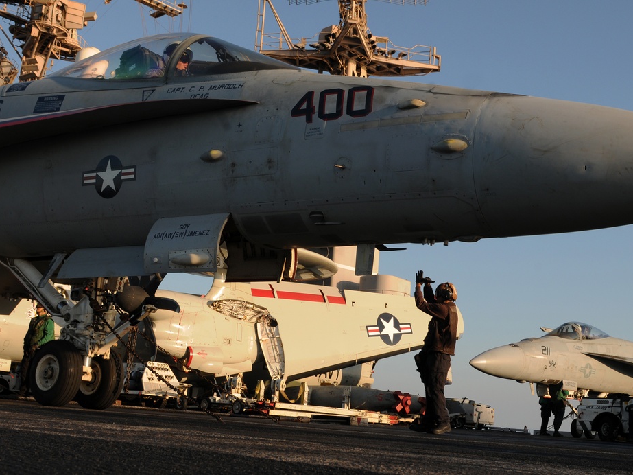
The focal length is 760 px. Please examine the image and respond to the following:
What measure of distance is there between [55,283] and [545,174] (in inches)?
313

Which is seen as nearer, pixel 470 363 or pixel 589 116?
pixel 589 116

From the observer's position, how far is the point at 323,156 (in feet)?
24.6

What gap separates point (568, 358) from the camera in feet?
67.8

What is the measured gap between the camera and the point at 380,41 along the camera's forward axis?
38.8 metres

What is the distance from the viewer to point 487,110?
6.98m

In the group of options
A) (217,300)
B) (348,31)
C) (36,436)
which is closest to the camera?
(36,436)

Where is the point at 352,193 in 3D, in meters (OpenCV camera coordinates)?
(0.35, -0.43, 7.40)

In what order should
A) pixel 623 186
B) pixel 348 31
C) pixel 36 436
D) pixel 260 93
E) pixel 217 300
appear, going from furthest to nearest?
pixel 348 31
pixel 217 300
pixel 260 93
pixel 623 186
pixel 36 436

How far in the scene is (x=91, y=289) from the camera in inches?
366

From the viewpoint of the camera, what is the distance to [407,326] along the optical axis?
77.1ft

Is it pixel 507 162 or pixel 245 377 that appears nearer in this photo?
pixel 507 162

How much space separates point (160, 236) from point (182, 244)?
33cm

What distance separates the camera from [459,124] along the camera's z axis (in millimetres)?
7000

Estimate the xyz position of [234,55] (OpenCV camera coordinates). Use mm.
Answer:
(-941, -2100, 8784)

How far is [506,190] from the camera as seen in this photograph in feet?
22.1

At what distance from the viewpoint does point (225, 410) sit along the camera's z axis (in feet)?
59.3

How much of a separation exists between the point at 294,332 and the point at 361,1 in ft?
72.6

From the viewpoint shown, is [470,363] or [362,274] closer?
[362,274]

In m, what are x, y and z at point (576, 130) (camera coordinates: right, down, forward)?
(2.23, -0.92, 6.53)

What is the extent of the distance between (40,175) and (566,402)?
54.0 feet

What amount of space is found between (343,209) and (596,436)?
19425 mm

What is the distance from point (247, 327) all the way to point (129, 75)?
12.2 meters
